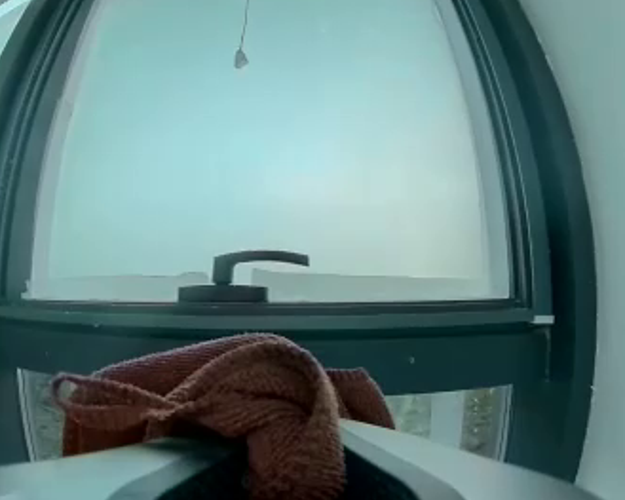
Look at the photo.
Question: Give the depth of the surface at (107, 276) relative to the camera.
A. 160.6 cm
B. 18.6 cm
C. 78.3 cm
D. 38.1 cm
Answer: D. 38.1 cm

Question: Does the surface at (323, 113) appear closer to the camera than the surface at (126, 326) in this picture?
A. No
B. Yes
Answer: A. No

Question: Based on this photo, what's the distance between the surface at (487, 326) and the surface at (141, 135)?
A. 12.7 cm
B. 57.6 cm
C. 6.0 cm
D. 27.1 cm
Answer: B. 57.6 cm

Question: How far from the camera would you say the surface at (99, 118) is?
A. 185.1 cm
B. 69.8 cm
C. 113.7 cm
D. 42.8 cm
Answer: D. 42.8 cm

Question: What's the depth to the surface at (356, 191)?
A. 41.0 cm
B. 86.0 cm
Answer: A. 41.0 cm

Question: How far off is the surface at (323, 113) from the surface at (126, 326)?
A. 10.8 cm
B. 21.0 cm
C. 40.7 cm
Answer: C. 40.7 cm

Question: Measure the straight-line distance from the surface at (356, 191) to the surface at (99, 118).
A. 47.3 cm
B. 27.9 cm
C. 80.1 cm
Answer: A. 47.3 cm

